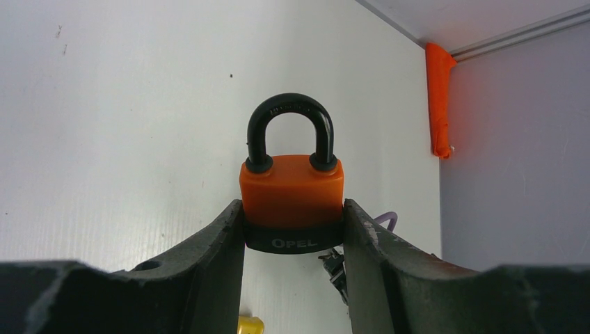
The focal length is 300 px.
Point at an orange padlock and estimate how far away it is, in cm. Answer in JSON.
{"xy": [291, 184], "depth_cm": 11.8}
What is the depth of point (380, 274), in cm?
7.5
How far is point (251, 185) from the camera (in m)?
0.12
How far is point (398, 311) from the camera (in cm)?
6.3
